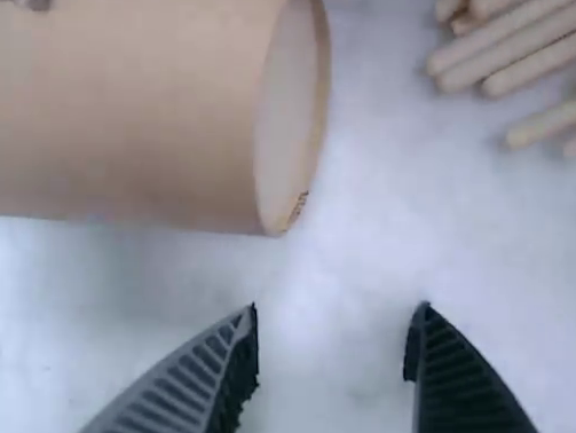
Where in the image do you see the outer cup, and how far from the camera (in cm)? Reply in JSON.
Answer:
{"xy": [118, 94], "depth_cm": 9.5}

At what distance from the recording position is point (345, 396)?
14.7 centimetres

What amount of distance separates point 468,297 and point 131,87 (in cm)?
9.8

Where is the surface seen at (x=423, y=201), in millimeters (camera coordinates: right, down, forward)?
(37, -4, 140)

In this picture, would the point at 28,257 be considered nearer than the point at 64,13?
No

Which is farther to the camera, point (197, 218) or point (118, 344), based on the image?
point (118, 344)

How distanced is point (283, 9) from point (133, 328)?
0.12 meters

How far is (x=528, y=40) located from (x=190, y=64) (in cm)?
7.8

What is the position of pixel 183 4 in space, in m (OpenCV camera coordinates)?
(-0.019, -0.038, 0.094)

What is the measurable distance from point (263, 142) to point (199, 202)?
0.02 meters

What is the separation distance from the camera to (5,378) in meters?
0.19

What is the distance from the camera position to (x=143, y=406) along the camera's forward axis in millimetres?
92

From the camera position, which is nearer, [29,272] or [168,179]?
[168,179]

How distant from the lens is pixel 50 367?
0.18 meters

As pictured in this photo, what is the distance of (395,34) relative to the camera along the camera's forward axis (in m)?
0.14

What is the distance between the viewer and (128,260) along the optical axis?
0.567ft

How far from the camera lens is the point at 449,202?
0.453ft

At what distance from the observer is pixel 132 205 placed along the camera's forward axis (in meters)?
0.11
